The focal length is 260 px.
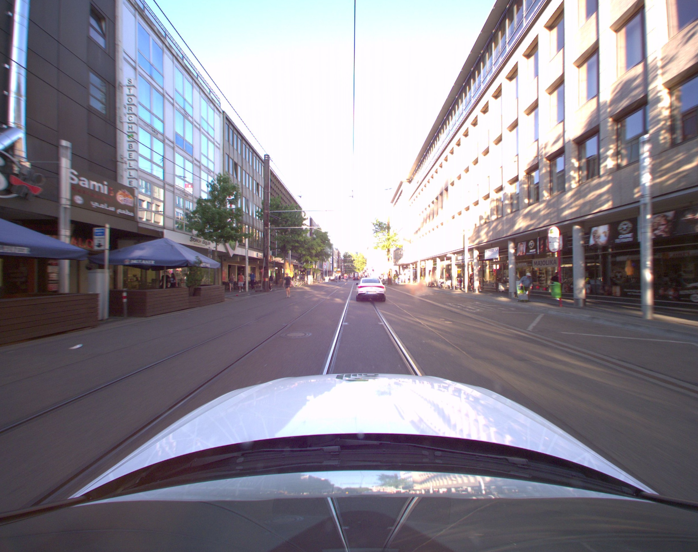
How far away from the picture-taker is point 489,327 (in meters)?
8.09

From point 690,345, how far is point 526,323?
11.1ft

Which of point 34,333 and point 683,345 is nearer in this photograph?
point 683,345

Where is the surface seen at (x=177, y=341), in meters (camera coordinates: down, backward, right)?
(1.58, -6.23, -4.20)

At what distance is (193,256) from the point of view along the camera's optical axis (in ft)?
43.9

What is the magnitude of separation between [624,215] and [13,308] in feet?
65.0

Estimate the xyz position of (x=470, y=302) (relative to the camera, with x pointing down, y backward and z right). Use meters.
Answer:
(1.62, -15.10, 6.71)

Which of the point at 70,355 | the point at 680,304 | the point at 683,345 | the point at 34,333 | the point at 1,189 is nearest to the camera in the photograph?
the point at 70,355

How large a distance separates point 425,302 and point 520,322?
757 centimetres

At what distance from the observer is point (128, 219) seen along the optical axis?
39.3 feet

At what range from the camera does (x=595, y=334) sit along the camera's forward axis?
6.84 meters

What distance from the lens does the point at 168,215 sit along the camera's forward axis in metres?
18.3

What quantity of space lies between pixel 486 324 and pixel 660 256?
17.4m

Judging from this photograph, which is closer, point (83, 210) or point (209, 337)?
point (209, 337)

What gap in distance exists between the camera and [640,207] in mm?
8689

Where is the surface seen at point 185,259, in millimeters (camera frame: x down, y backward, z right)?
(-650, -11779, -7585)

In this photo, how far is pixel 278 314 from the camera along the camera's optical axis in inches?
424

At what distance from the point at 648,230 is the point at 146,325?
56.1 ft

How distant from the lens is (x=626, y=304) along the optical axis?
40.2 feet

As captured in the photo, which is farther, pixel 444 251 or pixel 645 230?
pixel 444 251

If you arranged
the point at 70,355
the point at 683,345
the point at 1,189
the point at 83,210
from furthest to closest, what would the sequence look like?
the point at 83,210, the point at 1,189, the point at 683,345, the point at 70,355

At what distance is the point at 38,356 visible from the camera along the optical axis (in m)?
4.99

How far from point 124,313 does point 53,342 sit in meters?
3.33
